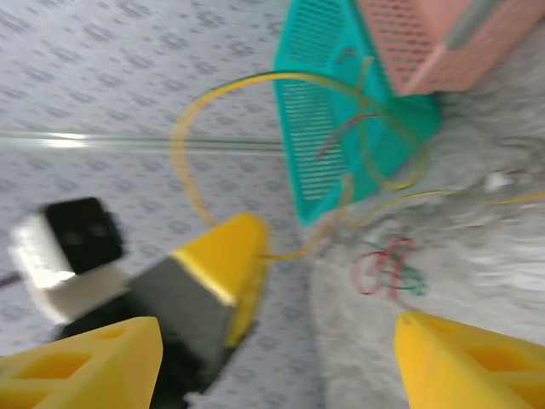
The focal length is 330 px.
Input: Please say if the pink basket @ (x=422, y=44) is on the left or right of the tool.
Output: The side of the gripper that the pink basket @ (x=422, y=44) is on is the right.
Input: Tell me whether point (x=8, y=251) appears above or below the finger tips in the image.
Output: In the image, point (x=8, y=251) is above the finger tips.
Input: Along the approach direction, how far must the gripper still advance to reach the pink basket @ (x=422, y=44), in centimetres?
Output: Counting only the direction the gripper points, the pink basket @ (x=422, y=44) is ahead of the jaw tips by 33.5 centimetres.
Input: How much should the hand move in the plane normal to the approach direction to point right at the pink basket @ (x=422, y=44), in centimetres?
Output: To center the pink basket @ (x=422, y=44) on the tool axis, the gripper moves 16.5 centimetres to the right and 7.7 centimetres up.
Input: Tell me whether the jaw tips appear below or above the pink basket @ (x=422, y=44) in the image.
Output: The jaw tips appear below the pink basket @ (x=422, y=44) in the image.
